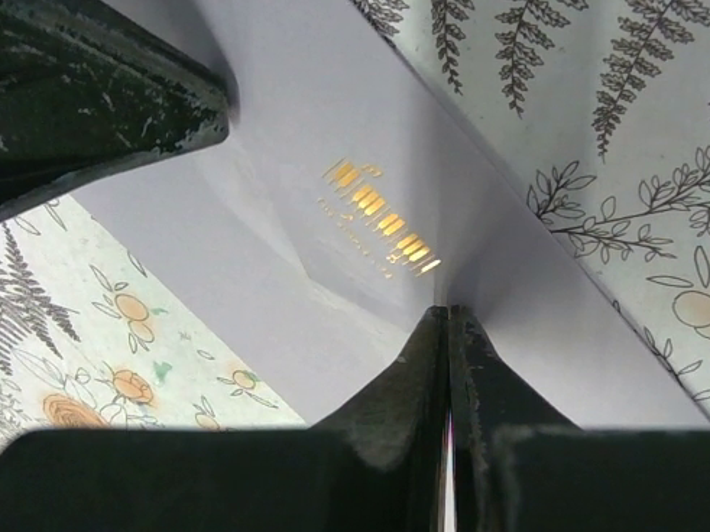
**In terms of depth, which comes first from the camera: the spot near [271, 194] or the point at [359, 39]?**
the point at [359, 39]

**I need to know: is the point at [142, 136] nearer the camera than the point at [665, 194] is? Reply YES or NO.**
NO

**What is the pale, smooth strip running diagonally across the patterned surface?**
It looks like a flat sheet or strip of pale grey material, possibly paper or plastic.

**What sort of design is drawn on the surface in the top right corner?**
It has dark line drawings of ferns and leafy sprigs on a pale background.

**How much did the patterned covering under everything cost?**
I can't tell its price from the photo.

**Give me the depth of the point at [664, 125]. Round it.**
about 10cm

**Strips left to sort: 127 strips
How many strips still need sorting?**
127 strips.

**how far between the point at [664, 125] and the spot near [271, 194]
Round it.**
about 9cm

